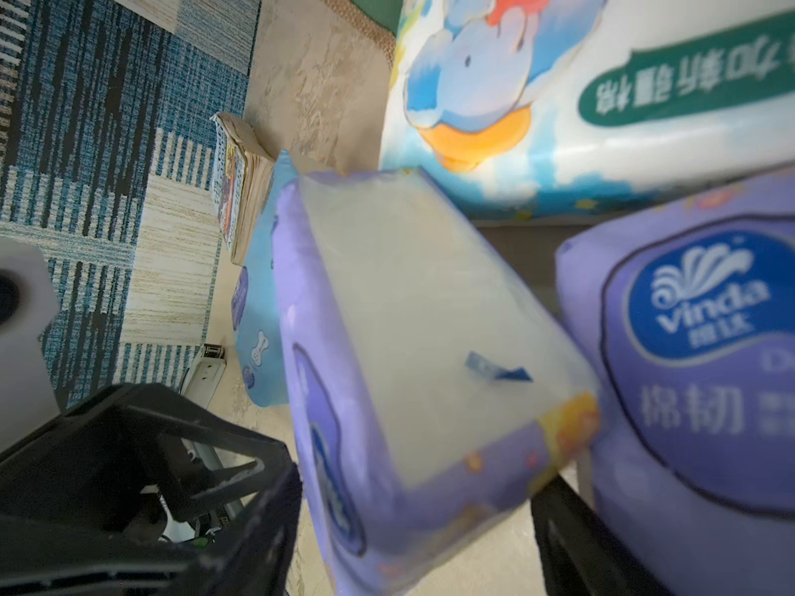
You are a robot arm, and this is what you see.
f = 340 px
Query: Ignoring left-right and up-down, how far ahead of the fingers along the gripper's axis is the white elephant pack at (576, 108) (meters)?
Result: 0.031
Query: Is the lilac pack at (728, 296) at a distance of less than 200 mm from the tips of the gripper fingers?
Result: Yes.
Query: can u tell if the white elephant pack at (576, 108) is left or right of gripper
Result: right
